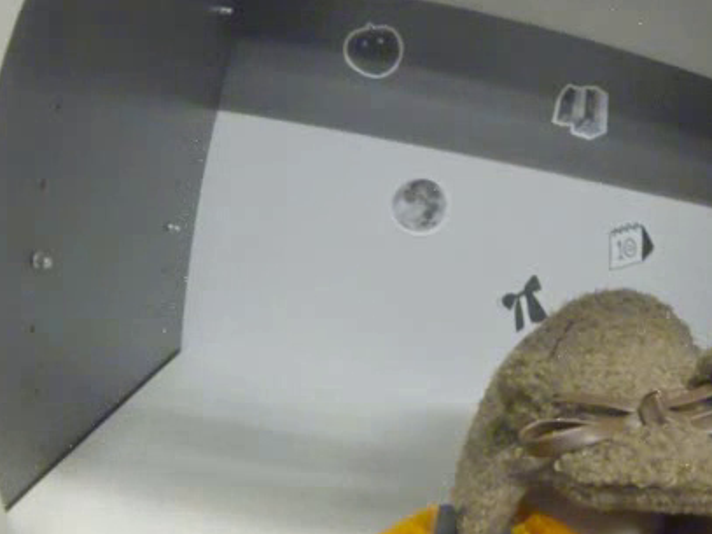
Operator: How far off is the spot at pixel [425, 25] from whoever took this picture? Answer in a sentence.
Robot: The z-distance from the camera to the spot at pixel [425, 25] is 36.8 cm.
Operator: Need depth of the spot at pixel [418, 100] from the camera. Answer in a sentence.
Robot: From the lens, the spot at pixel [418, 100] is about 37.9 cm away.
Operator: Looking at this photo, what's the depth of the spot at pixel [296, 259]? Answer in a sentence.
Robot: Along the camera's viewing axis, the spot at pixel [296, 259] is 40.4 cm out.
